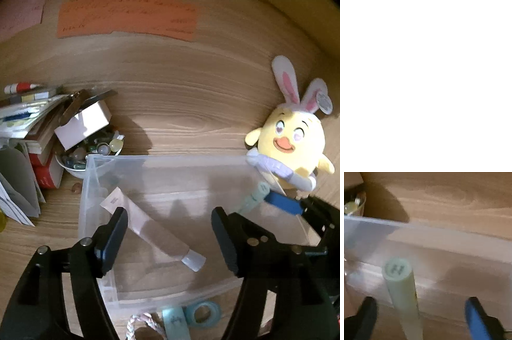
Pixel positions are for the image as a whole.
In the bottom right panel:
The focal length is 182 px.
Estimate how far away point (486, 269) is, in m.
0.184
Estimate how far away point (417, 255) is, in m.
0.198
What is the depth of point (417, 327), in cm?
12.8
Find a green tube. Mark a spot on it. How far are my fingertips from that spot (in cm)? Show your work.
Where the fingertips would meet: pixel (421, 306), depth ≈ 12.9 cm
Green tube: pixel (404, 296), depth ≈ 9.2 cm
Forward = object depth - fingertip depth = 9.2 - 12.9 = -3.7 cm
Right of the fingertips ≈ -0.9 cm
Down from the fingertips ≈ -1.6 cm
Straight-line distance = sqrt(forward^2 + right^2 + down^2) = sqrt((-3.7)^2 + (-0.9)^2 + (-1.6)^2) = 4.1 cm
